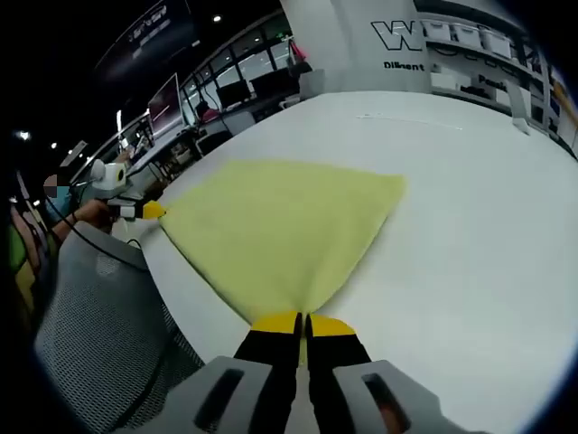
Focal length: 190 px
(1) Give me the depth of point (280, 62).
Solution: I'd say 264.1 cm.
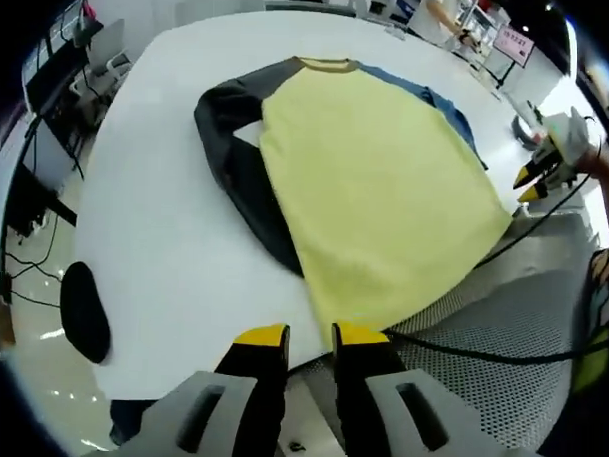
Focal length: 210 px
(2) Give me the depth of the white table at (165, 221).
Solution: I'd say 17.3 cm.
